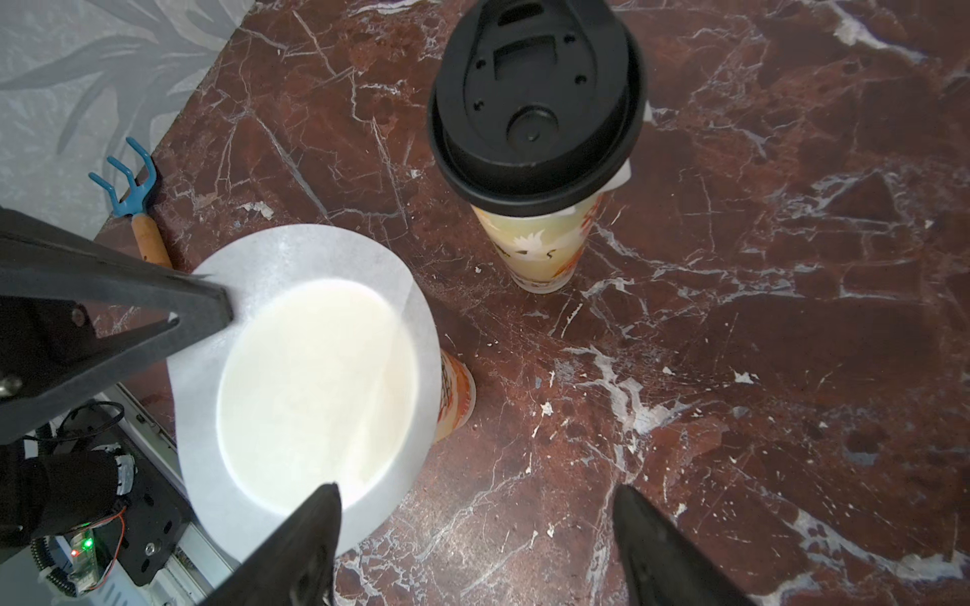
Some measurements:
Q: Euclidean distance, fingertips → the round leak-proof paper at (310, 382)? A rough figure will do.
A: 8 cm
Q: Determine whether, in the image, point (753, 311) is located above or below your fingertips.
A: above
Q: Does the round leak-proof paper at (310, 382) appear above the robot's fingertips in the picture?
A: yes
